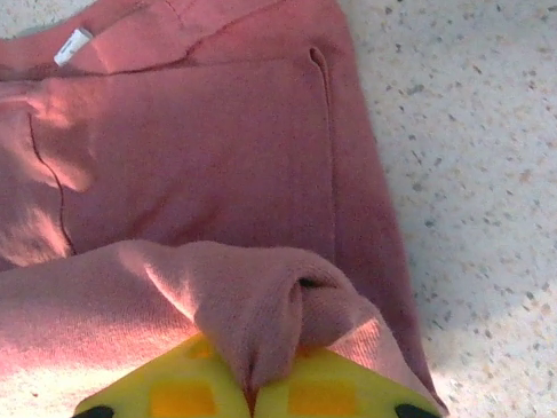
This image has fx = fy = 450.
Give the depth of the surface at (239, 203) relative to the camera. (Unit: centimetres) The surface at (239, 203) sits about 22.9 cm away.
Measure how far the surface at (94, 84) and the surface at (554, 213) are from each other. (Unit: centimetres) My estimate is 23.3 cm.
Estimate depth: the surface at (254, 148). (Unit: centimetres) About 22.3 cm.
